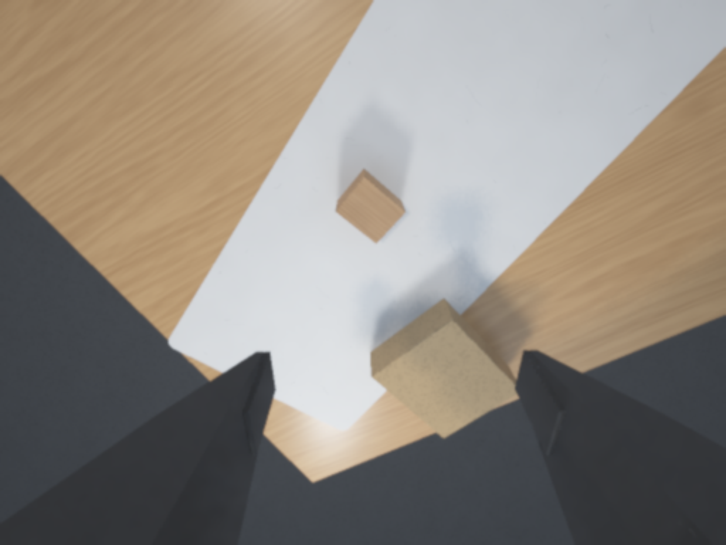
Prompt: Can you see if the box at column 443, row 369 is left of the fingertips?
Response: nope

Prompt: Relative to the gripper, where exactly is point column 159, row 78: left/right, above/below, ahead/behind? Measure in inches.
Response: left 6.8 inches, up 3.7 inches and forward 9.0 inches

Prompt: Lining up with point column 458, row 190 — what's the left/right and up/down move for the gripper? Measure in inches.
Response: right 2.9 inches and up 0.1 inches

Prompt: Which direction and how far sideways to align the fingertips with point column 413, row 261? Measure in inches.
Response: right 1.4 inches

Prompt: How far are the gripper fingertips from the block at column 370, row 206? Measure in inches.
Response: 7.8 inches

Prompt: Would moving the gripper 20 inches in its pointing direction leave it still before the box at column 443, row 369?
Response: nope

